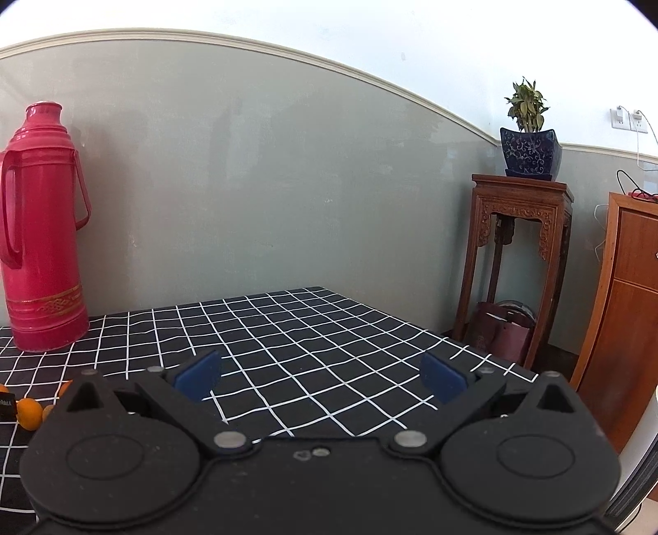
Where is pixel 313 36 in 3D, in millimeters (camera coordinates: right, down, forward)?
(-17, -594, 569)

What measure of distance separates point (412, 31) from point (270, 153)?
0.705 m

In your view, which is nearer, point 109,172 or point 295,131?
point 109,172

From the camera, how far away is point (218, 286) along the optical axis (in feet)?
1.893

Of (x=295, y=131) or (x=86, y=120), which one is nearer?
(x=86, y=120)

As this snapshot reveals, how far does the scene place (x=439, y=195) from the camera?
0.901m

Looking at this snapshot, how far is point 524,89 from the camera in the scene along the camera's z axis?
26.44 inches

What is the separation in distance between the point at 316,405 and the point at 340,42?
2.641 ft

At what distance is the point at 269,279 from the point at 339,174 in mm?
289

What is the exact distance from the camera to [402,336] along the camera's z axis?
0.440 metres

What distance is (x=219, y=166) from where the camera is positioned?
0.528 metres

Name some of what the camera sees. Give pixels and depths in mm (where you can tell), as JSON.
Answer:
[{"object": "wooden stand", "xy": [523, 208], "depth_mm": 711}, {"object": "potted plant", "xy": [528, 136], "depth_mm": 676}, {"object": "cabinet", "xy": [629, 313]}]

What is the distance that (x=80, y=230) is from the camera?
15.96 inches

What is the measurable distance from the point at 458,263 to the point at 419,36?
2.728 feet

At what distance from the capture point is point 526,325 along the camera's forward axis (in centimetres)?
83.1

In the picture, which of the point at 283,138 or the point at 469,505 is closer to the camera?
the point at 469,505

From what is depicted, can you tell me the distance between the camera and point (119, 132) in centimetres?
40.6

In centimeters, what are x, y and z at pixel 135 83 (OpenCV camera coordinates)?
(-33.7, -35.9, 39.4)
